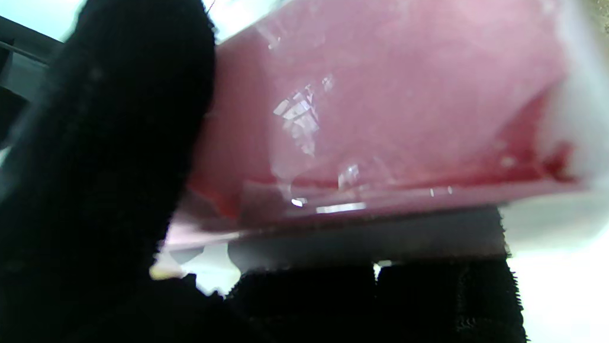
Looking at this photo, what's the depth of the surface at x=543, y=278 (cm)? That's 46.3 cm.
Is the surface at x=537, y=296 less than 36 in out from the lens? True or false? True.
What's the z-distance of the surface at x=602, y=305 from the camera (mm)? 411 mm, roughly.
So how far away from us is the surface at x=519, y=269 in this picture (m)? Roughly 0.488 m from the viewpoint.
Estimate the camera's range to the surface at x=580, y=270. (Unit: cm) The camera is 43.6 cm from the surface at x=580, y=270.
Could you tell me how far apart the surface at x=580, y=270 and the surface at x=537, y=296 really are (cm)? Approximately 6.7 cm.
